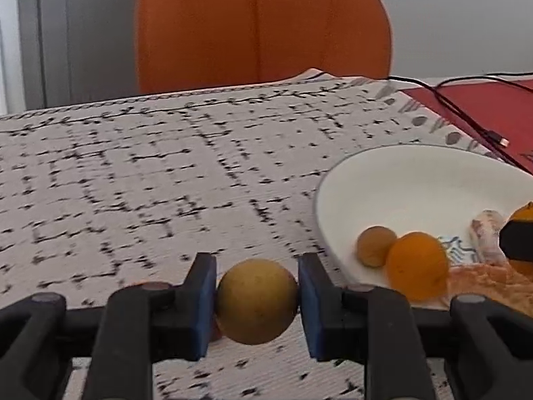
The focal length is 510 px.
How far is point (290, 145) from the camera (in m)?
0.436
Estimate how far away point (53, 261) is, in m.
0.280
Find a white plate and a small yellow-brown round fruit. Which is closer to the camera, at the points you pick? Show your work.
White plate: pixel (432, 189), depth ≈ 36.9 cm
Small yellow-brown round fruit: pixel (256, 293), depth ≈ 12.3 cm
Depths: 12.3 < 36.9
Answer: small yellow-brown round fruit
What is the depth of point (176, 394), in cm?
21.7
